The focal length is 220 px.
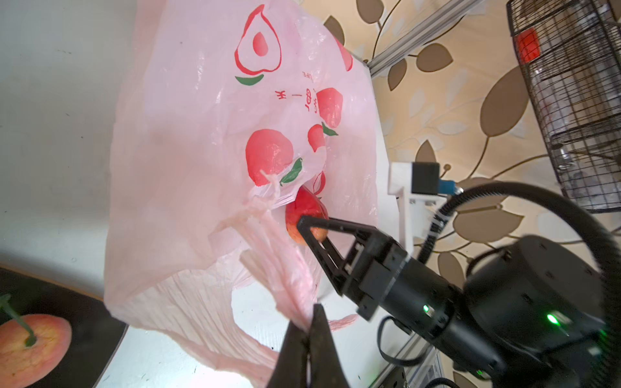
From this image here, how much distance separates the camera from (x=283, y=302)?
0.09m

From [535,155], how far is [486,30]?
301 millimetres

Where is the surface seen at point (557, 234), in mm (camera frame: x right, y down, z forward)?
(506, 78, 443)

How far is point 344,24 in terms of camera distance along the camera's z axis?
1.808ft

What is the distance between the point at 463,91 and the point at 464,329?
58.5cm

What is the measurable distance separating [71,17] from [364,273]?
0.36 meters

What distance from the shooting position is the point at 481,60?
0.53m

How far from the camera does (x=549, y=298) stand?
12.5 centimetres

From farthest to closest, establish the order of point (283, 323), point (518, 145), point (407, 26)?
point (407, 26) → point (518, 145) → point (283, 323)

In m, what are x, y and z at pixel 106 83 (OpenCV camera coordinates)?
(-0.211, -0.107, 0.224)

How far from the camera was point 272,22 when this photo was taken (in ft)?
0.72

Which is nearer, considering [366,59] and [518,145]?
[518,145]

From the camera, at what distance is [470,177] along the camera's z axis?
549 millimetres

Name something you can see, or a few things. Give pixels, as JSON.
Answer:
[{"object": "crinkly pink bag", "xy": [188, 134]}]

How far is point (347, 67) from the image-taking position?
29.5cm

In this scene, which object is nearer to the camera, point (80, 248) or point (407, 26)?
point (80, 248)

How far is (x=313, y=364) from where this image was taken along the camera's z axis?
0.207ft

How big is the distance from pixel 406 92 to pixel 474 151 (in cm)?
25.2
